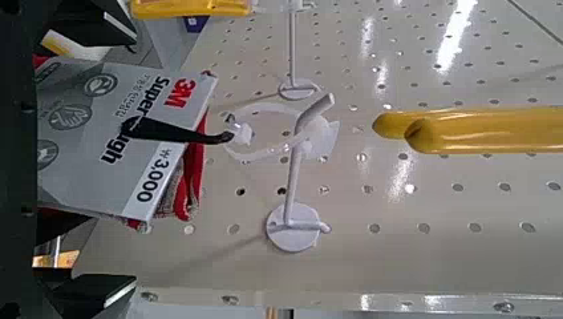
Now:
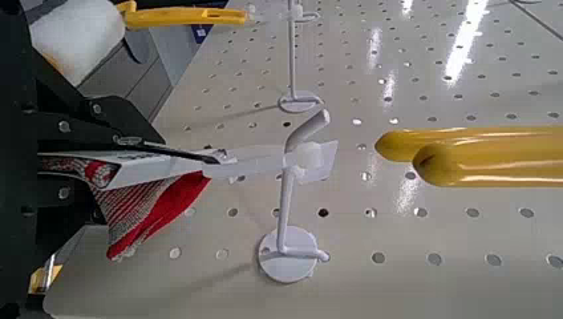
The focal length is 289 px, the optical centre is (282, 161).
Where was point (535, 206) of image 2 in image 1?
[512, 181]
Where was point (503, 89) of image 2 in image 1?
[488, 77]
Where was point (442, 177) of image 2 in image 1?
[427, 145]
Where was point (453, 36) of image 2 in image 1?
[443, 26]
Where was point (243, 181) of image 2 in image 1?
[250, 164]
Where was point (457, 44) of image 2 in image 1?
[447, 34]
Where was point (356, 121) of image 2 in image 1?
[352, 107]
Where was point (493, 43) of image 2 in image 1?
[480, 32]
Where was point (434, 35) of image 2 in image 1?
[425, 25]
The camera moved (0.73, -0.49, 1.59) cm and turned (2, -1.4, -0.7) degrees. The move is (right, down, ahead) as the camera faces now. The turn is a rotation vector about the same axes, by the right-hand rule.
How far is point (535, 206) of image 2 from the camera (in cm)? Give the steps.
Same point in image 1: (512, 181)
Lens distortion: small
Corrected for the turn = (512, 181) rotated by (-2, 1.4, 0.7) degrees = (524, 195)
Parallax in x = 524 − 535 = -11 px
Pixels from centre = 524 − 282 = 242 px
Depth = (focal length × move right − pixels from centre × move ahead) / parallax = (289 × 0.73 − 242 × 1.59) / (-11) = (210.97 − 384.78) / (-11) = -173.81 / (-11) = 15.8 cm
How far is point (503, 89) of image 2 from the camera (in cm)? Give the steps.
Same point in image 1: (488, 77)
Lens distortion: small
Corrected for the turn = (488, 77) rotated by (-2, 1.4, 0.7) degrees = (498, 89)
Parallax in x = 498 − 503 = -5 px, too small to triangulate
Depth ≈ 24.1 cm
